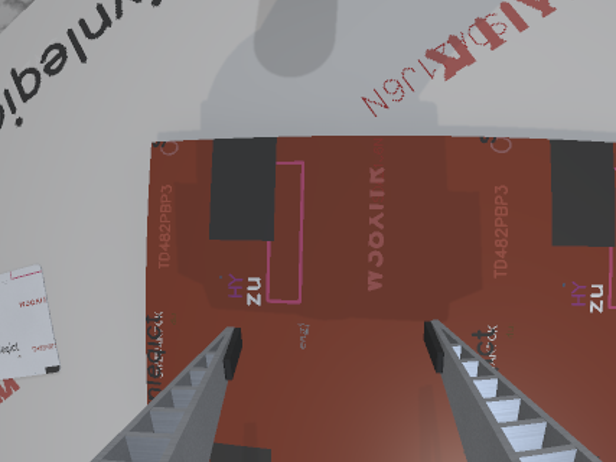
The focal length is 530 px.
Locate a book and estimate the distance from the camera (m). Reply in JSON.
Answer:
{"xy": [367, 283], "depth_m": 0.199}

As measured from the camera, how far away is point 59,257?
9.36 inches

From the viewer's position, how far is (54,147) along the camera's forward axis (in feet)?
0.793

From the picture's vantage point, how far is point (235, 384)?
0.206 m

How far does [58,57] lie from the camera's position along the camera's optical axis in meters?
0.245

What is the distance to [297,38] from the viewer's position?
221mm

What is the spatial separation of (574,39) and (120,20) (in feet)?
0.696

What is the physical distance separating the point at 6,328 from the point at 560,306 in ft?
0.852

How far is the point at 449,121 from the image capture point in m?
0.207

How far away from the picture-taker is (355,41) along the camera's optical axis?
21.6 centimetres

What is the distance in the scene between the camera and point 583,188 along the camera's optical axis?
185mm

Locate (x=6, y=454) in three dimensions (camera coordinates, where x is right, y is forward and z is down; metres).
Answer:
(-0.166, 0.241, 0.121)

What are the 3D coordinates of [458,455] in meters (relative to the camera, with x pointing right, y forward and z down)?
(0.058, 0.189, 0.087)
